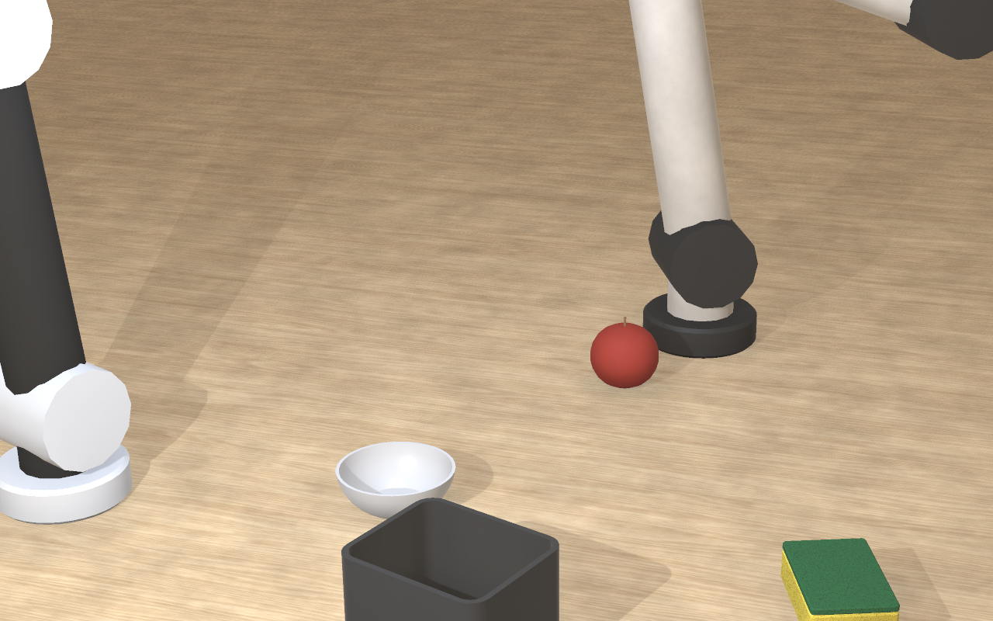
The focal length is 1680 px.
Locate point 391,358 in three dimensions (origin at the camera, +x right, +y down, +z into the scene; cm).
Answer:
(-11.7, 5.3, 187.5)

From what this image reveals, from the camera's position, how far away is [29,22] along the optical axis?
54.18 inches

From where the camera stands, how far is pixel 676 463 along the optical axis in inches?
64.03

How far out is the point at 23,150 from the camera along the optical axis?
1419mm

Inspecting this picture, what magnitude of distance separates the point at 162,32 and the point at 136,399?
184.9 cm

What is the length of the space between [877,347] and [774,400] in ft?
0.633

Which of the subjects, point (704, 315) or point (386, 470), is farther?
point (704, 315)

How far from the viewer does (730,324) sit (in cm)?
186.0

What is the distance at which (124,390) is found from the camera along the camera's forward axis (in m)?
1.543

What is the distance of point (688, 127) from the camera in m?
1.785

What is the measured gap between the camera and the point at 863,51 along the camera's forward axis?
3.232m

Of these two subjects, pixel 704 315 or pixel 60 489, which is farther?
pixel 704 315

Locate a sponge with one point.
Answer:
[836, 581]

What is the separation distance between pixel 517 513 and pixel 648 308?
1.458 ft

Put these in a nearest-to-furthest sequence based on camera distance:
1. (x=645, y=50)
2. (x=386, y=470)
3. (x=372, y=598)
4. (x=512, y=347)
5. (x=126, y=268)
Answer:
(x=372, y=598) → (x=386, y=470) → (x=645, y=50) → (x=512, y=347) → (x=126, y=268)

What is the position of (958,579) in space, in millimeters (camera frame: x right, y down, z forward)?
(389, 227, 1418)

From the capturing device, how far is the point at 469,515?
1358 mm

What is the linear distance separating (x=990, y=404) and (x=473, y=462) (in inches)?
21.46
